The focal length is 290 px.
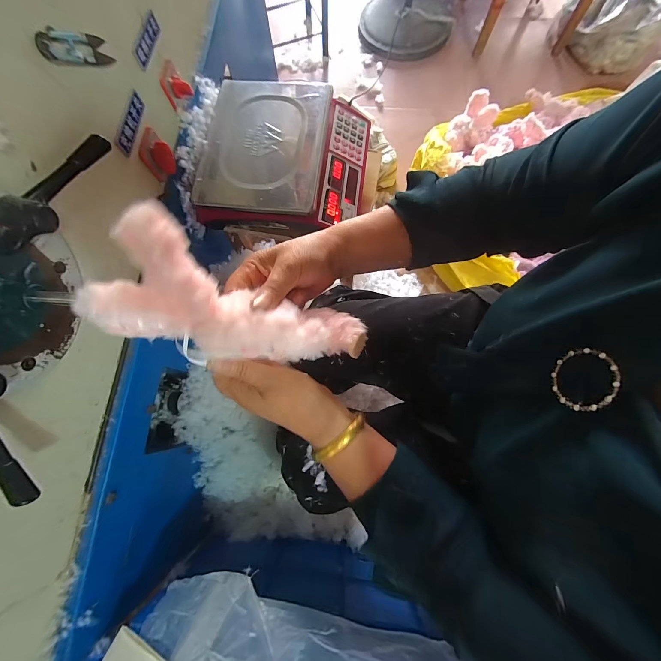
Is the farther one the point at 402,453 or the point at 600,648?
the point at 402,453

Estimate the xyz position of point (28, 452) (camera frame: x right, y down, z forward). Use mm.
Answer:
(-331, 133, 322)

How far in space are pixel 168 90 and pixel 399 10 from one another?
56.09 inches

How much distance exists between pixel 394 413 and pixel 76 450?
0.443m

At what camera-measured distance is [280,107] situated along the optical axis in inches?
22.42

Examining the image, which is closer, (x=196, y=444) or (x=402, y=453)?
(x=402, y=453)

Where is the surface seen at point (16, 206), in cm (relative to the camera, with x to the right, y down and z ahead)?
(-29.2, -11.5, 27.3)

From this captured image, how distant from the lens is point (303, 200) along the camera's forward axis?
0.519m

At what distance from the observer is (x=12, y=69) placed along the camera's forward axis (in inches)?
11.31

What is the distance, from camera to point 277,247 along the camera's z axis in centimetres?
27.5

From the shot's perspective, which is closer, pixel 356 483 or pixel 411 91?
pixel 356 483

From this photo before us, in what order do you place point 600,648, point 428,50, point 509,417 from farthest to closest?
point 428,50
point 509,417
point 600,648

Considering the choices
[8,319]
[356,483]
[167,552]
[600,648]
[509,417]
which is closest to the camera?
[600,648]

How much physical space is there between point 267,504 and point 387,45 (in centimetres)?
188.0

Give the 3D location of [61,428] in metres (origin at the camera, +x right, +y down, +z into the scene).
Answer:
(-0.333, 0.121, 0.364)

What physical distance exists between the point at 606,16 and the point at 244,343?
2.006 meters

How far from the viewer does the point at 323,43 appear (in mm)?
1290

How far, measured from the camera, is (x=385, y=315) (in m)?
0.448

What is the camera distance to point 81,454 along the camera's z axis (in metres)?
0.385

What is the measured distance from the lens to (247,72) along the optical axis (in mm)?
1267

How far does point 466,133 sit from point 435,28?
27.66 inches

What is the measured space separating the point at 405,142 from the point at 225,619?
1.456 meters

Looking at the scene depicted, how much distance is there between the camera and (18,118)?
0.298m
